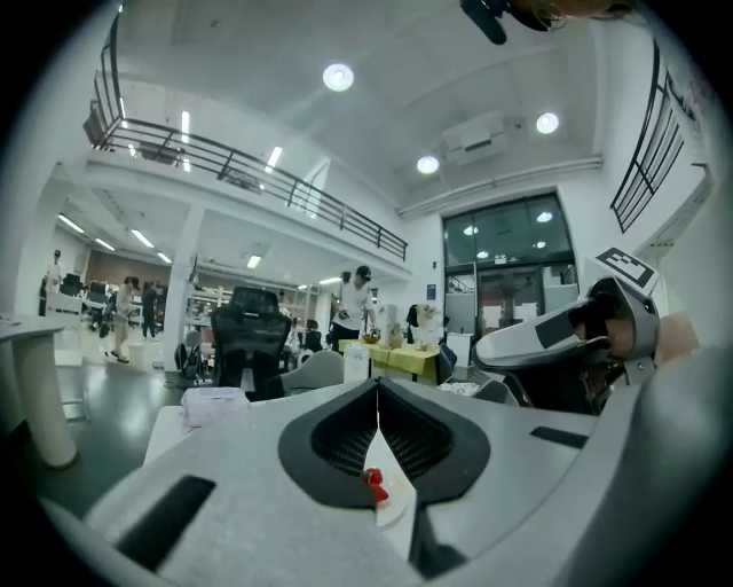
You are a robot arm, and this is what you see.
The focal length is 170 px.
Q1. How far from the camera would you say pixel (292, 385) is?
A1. About 1.1 m

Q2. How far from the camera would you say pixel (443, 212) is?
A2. About 5.4 m

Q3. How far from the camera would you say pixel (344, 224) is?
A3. About 4.4 m

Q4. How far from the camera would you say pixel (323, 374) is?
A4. About 1.2 m

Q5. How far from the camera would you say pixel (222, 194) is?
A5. About 2.1 m

